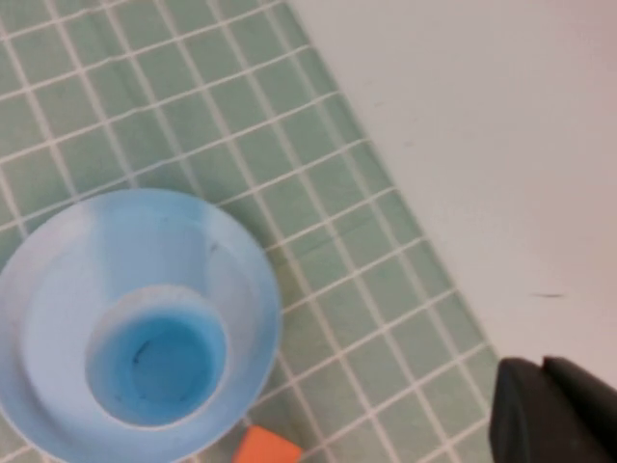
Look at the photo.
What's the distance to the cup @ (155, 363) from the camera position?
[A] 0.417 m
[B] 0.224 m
A
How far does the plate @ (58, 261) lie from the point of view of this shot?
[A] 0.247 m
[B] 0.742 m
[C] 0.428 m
C
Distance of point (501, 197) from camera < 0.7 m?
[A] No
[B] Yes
B
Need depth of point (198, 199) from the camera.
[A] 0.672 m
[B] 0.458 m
B
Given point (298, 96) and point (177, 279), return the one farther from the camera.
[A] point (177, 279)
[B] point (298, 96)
B
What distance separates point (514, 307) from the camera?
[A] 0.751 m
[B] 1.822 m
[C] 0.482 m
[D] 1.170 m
C
